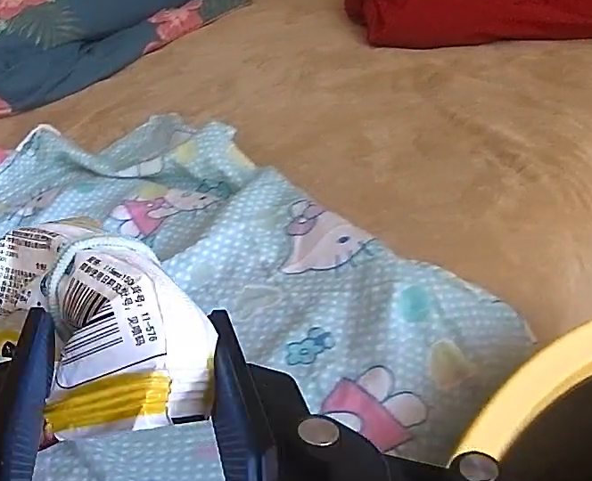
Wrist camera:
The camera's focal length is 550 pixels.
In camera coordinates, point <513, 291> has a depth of 346 millimeters.
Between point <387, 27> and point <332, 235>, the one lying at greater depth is point <387, 27>.
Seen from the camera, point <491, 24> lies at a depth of 636 millimeters.
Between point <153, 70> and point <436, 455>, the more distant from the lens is point <153, 70>.
